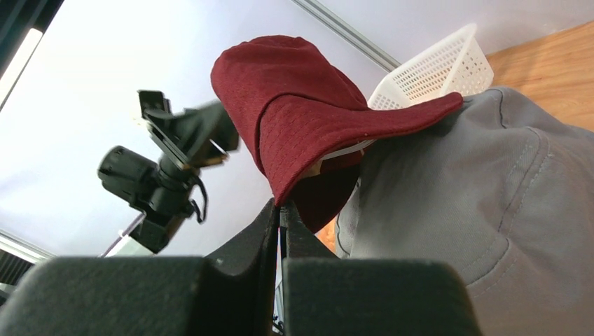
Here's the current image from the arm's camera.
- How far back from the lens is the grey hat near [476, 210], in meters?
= 0.14
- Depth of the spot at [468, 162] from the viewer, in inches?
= 6
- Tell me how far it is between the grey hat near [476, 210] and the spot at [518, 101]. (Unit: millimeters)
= 89
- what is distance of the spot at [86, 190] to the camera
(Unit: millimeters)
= 858
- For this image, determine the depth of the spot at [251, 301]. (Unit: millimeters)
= 51
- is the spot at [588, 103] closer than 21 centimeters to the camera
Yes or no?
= no
